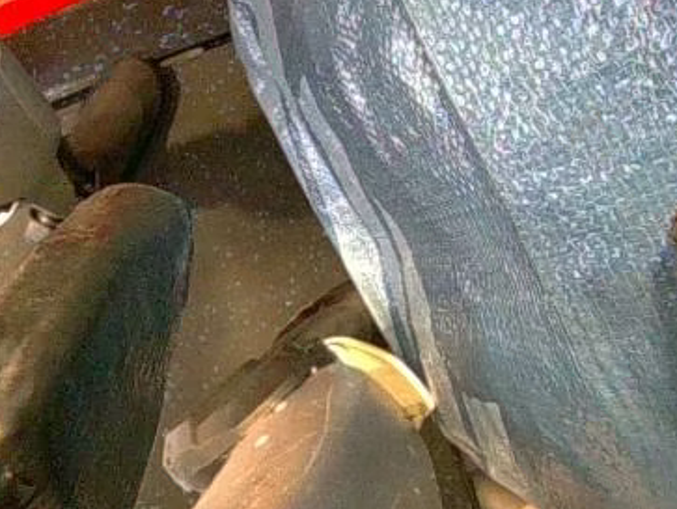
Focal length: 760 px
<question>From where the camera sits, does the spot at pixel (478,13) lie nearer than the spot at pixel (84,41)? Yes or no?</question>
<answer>Yes.</answer>
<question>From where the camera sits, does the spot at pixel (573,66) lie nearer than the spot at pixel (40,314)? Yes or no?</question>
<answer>No.</answer>
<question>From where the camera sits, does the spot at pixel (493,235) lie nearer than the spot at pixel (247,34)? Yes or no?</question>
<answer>Yes.</answer>
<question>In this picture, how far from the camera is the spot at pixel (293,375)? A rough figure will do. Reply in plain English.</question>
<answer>It's 34 cm away.</answer>
